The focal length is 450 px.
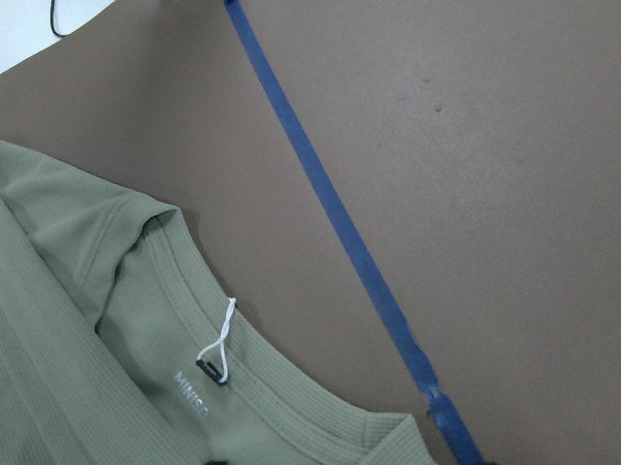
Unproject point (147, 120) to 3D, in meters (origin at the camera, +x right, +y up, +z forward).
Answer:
(-0.107, 0.072, 0.293)

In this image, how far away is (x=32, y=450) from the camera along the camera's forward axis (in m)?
0.23

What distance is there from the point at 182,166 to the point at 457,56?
0.17m

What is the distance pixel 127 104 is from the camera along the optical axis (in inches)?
11.94

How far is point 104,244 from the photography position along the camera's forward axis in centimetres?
26.3

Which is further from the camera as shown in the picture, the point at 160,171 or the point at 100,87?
the point at 100,87

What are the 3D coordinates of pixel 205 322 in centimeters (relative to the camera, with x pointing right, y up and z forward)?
(-5.4, -4.6, 22.9)

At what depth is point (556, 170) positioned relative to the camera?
8.41 inches

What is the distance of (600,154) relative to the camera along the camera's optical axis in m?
0.21

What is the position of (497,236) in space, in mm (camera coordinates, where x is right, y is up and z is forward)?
(86, -3, 209)

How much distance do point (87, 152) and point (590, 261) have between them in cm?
29.4

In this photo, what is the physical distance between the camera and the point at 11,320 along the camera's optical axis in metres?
0.26

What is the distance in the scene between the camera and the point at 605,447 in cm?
16.7

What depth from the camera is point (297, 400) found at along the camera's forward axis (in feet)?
0.67

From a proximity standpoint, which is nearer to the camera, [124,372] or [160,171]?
[124,372]

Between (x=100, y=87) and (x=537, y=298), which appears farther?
(x=100, y=87)

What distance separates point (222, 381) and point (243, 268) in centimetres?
5.7

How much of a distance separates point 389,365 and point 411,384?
0.039ft

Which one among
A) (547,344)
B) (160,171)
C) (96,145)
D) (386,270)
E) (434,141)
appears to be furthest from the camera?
(96,145)

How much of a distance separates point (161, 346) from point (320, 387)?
0.283ft

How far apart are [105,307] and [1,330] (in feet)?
0.23

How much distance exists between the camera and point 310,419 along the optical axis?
19.8 centimetres

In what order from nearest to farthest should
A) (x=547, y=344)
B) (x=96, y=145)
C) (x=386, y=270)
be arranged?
(x=547, y=344) → (x=386, y=270) → (x=96, y=145)
